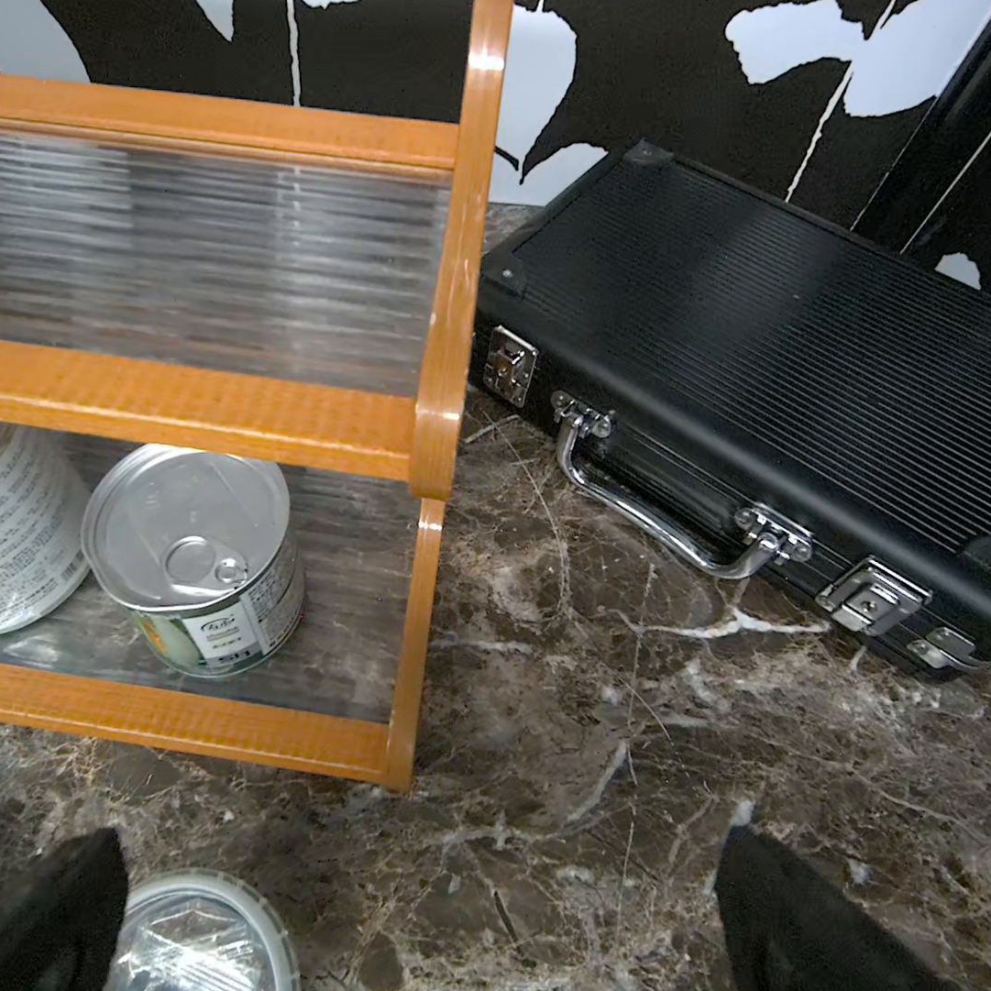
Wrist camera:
Laterally, the pull-tab tin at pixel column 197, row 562 lies away from the gripper tips by 7.8 cm left.
The Euclidean distance from the gripper fingertips to the black ribbed case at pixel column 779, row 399 is 28.6 cm.
For the fingertips to be even with the pull-tab tin, the arm must advance 12.6 cm.
